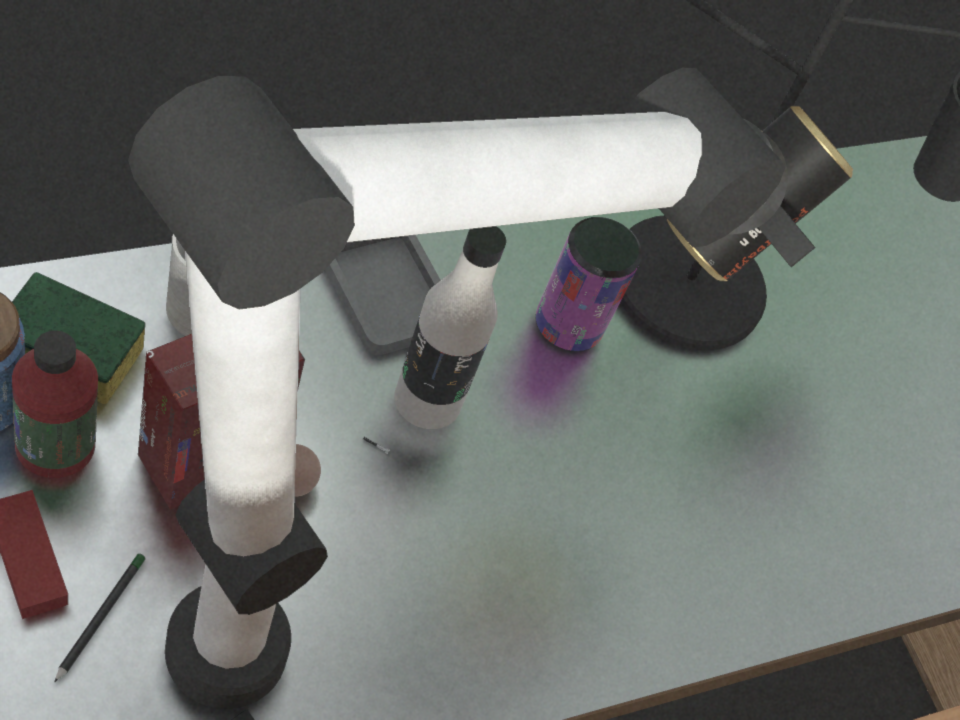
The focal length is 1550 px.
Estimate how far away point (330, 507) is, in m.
1.274
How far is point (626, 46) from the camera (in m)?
2.870
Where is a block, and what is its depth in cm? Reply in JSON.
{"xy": [30, 556], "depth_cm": 117.3}
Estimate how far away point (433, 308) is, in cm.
122.4
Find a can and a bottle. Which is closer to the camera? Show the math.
Can: pixel (588, 283), depth ≈ 133.1 cm
Bottle: pixel (55, 407), depth ≈ 115.3 cm
Depths: 115.3 < 133.1
Closer: bottle
